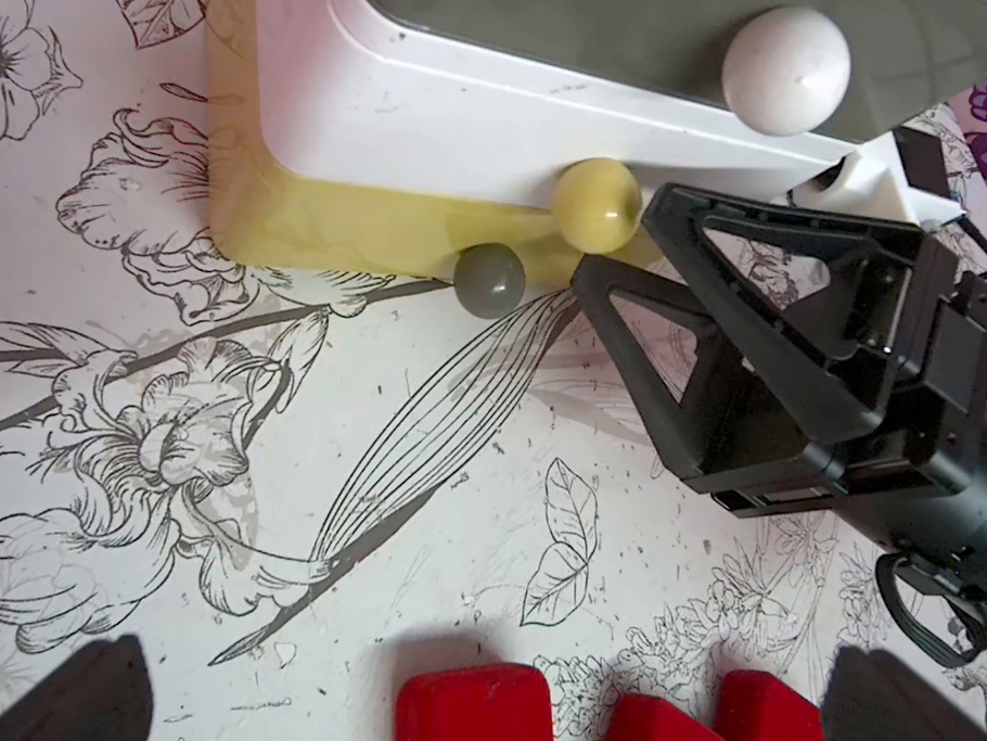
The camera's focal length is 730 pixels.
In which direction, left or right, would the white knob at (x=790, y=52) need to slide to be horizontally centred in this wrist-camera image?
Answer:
left
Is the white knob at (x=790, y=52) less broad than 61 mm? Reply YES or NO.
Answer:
YES
